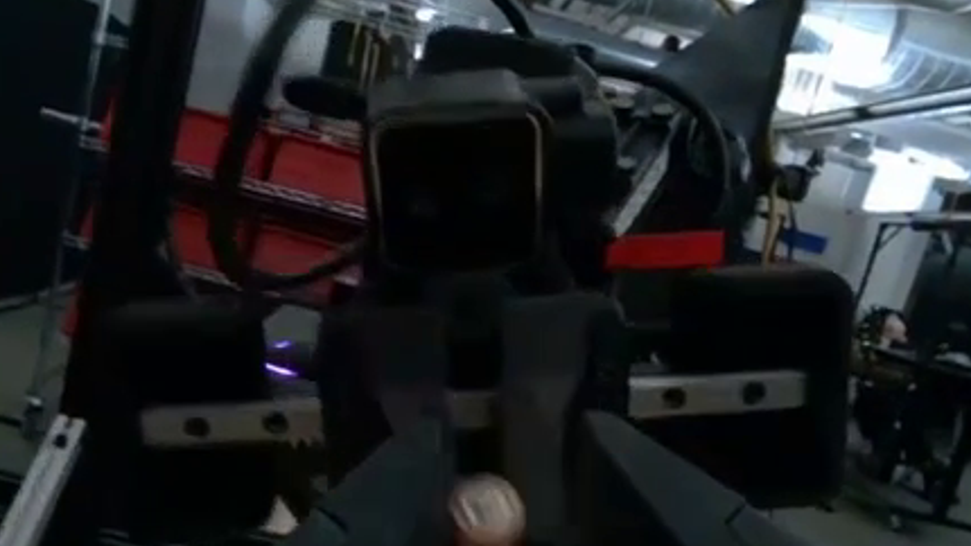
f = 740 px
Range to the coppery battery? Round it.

The coppery battery sits about 11 centimetres away.

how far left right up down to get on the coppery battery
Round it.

0 centimetres to the left and 1 centimetre down should do it.

